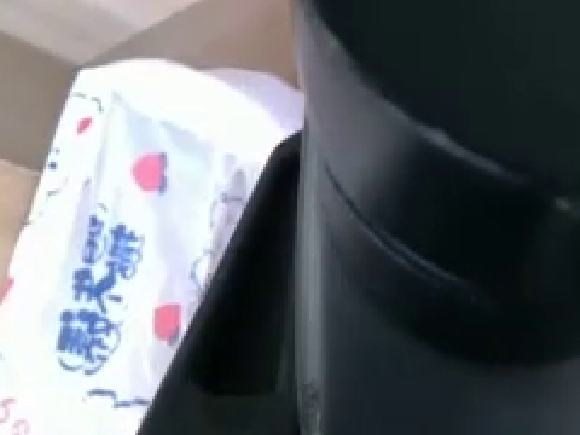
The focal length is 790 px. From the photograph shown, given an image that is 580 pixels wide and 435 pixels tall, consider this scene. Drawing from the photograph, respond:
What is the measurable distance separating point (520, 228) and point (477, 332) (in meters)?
0.02

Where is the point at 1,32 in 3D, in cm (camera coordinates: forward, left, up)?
(94.3, 32.8, 21.3)

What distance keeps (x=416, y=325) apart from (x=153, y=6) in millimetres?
768

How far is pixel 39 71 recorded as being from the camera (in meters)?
0.96

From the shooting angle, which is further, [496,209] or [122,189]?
[122,189]

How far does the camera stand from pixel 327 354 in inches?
2.78

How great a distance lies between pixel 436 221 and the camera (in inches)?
1.90

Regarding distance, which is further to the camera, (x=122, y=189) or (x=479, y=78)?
(x=122, y=189)

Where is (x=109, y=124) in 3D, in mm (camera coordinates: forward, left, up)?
(544, 118, 63)

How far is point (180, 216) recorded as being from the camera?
575 millimetres

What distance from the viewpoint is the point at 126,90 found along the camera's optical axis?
20.68 inches

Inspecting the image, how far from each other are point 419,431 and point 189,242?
20.27 inches

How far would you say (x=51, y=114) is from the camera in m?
0.97

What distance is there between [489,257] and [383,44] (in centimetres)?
1.6

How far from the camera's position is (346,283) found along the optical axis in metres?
0.07

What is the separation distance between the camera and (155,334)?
58.0 cm

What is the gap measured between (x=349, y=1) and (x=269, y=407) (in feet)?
0.17

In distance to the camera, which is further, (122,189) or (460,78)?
(122,189)

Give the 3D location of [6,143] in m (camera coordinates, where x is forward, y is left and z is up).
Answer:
(0.945, 0.321, 0.085)

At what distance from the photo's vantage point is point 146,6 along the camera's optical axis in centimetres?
79.4
